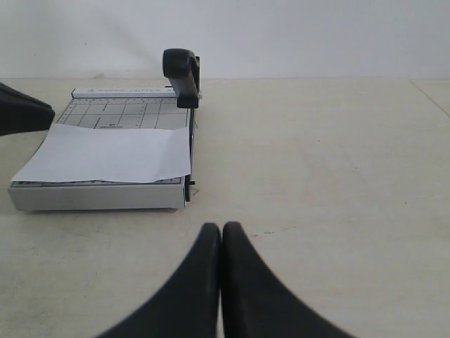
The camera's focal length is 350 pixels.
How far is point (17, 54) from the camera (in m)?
0.650
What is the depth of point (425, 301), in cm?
29.9
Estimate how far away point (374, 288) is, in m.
0.309
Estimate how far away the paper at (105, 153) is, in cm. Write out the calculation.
Real size ≈ 17.8 cm
Endpoints: (35, 153), (189, 154)
Size in the image = √((189 − 35)² + (154 − 153)²) = 154 px
Depth = focal length × real size / size in the image = 350 × 17.8 / 154 = 40.5 cm
